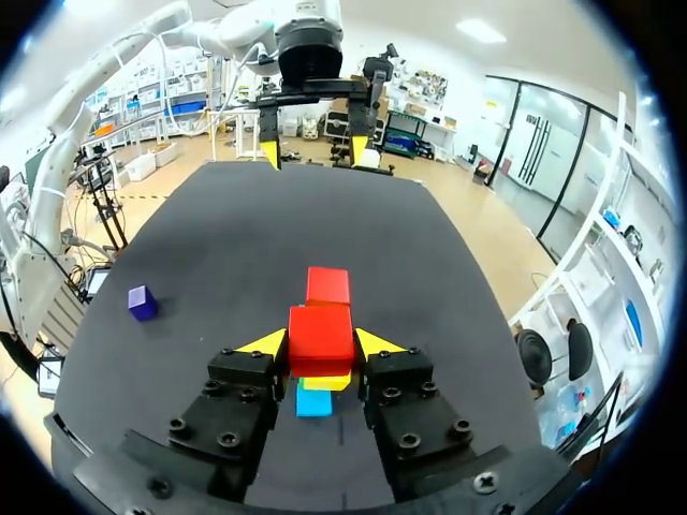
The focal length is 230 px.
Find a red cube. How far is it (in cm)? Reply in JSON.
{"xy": [320, 329], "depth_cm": 9.9}
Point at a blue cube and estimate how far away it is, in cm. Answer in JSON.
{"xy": [313, 402], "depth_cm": 16.5}
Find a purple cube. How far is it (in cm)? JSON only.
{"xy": [142, 303], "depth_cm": 19.8}
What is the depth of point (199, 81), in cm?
267.1
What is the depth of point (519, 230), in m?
2.325
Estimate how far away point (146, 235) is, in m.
0.321
